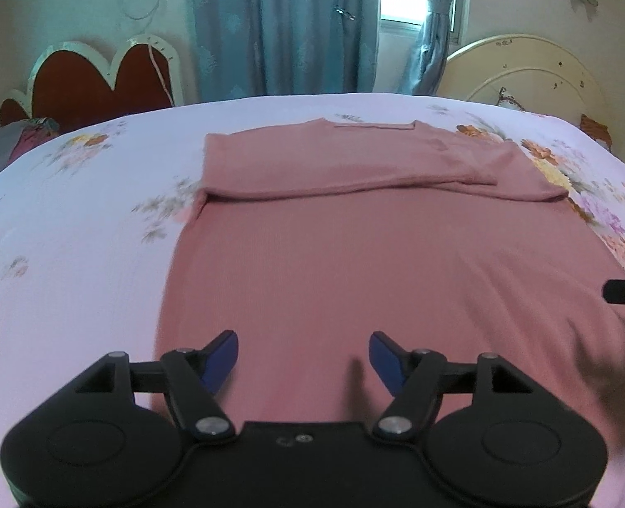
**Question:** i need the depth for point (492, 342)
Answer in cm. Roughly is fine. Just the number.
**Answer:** 18

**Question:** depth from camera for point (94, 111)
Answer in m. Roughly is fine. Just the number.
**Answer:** 1.21

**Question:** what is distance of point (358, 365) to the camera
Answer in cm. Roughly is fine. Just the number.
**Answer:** 17

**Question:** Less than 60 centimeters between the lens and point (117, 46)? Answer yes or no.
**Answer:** no

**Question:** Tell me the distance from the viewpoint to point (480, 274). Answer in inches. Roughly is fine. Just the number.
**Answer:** 9

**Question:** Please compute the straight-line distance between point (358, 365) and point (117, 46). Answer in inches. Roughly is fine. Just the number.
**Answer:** 69

